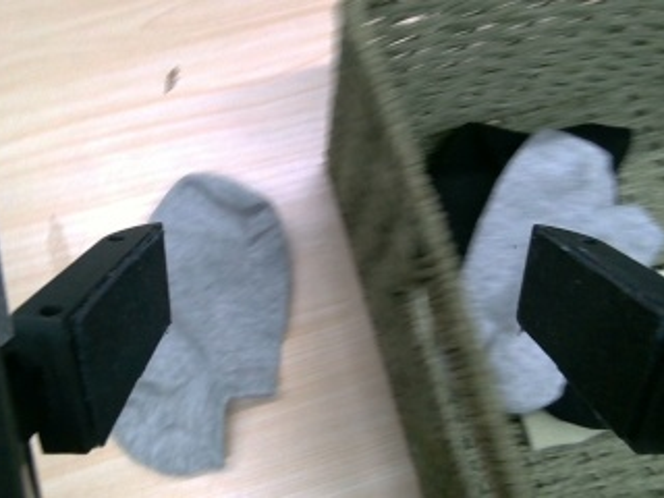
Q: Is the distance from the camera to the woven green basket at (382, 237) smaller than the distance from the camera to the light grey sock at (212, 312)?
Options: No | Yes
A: Yes
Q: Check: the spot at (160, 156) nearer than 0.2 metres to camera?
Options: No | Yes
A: No
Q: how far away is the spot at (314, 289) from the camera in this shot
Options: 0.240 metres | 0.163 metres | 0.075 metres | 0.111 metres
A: 0.240 metres
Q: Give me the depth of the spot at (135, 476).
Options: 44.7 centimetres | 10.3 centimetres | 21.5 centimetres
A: 21.5 centimetres
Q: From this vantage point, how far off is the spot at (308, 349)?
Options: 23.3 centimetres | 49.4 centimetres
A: 23.3 centimetres
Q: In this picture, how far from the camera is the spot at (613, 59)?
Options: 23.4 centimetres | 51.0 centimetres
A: 23.4 centimetres
